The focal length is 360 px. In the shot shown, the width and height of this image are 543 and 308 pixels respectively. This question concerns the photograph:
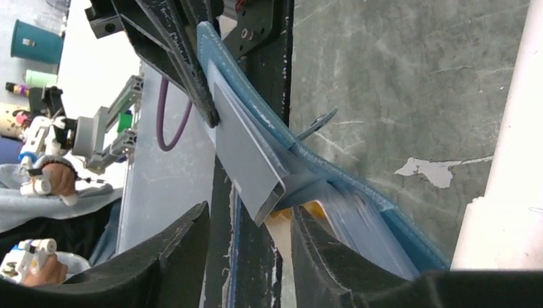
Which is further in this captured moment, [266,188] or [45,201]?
[45,201]

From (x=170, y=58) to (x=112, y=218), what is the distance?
959 mm

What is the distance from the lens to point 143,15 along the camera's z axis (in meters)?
0.185

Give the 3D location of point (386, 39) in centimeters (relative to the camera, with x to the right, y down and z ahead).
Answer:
(7.2, -7.2, 23.0)

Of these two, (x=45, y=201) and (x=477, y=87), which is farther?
(x=45, y=201)

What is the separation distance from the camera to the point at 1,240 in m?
0.932

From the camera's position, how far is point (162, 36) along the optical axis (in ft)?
0.585

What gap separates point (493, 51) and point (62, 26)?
2882 millimetres

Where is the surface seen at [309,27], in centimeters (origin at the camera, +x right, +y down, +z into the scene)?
(3.2, -10.4, 30.2)

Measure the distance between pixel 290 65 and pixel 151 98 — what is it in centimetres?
44.3

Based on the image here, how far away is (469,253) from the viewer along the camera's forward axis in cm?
10.7

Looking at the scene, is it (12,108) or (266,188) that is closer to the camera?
(266,188)

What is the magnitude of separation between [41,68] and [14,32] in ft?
0.824

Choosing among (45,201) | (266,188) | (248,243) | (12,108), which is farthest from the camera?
(12,108)

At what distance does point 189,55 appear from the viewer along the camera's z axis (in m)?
0.163

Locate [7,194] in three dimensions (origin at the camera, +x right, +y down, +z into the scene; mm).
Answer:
(-713, 111, 939)

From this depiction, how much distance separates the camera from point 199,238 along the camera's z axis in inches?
4.82

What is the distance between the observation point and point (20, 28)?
2215mm

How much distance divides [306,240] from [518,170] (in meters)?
0.063

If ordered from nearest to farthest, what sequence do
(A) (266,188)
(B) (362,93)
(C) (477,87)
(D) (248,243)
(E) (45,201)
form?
1. (A) (266,188)
2. (C) (477,87)
3. (B) (362,93)
4. (D) (248,243)
5. (E) (45,201)

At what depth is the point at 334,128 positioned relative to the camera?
25.4 centimetres

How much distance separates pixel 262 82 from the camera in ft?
1.137

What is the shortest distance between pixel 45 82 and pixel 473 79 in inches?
106.49
